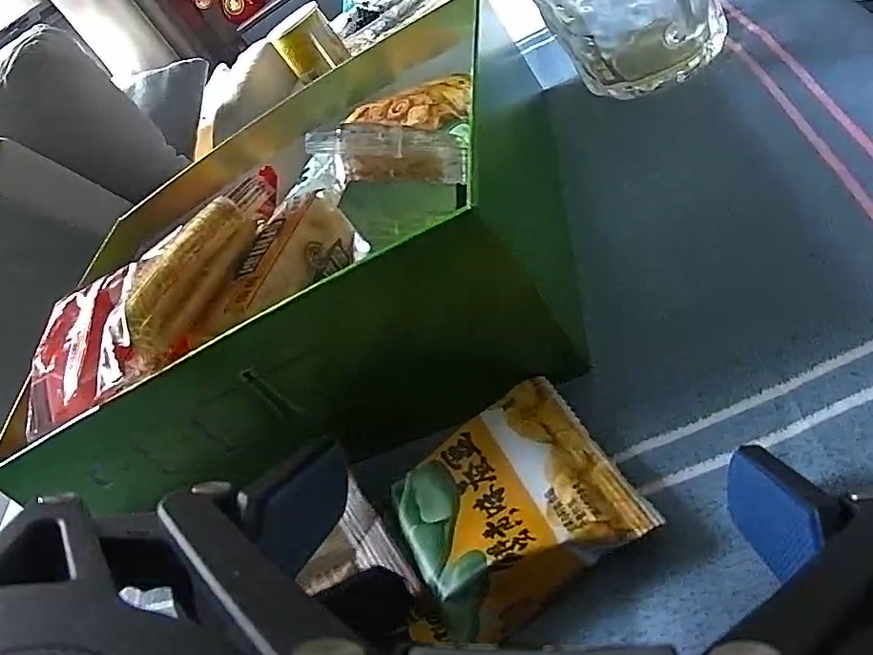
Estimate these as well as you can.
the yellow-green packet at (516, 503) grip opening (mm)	57
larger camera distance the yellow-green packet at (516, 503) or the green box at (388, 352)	green box
